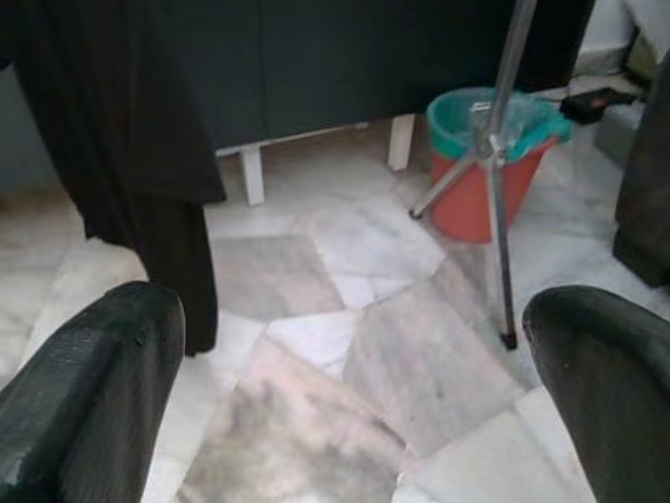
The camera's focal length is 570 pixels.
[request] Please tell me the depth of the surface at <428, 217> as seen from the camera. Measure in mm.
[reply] 1296 mm
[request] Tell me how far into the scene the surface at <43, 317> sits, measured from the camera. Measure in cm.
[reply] 105.9 cm
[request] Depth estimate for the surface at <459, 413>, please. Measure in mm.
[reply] 918 mm
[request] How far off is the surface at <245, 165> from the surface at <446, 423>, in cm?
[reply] 69.5 cm
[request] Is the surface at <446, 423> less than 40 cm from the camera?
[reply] Nope
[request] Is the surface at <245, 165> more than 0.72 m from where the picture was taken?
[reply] Yep
